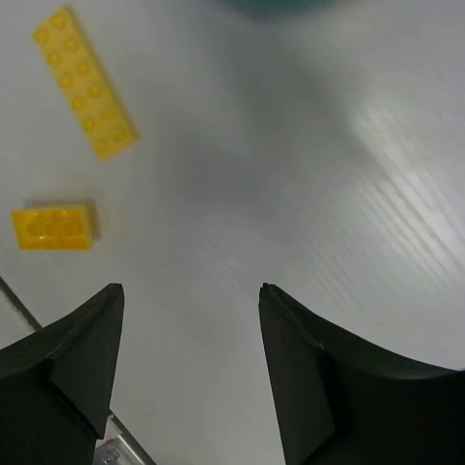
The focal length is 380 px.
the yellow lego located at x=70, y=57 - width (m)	0.031
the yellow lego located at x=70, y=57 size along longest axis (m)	0.095
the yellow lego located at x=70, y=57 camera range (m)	0.247
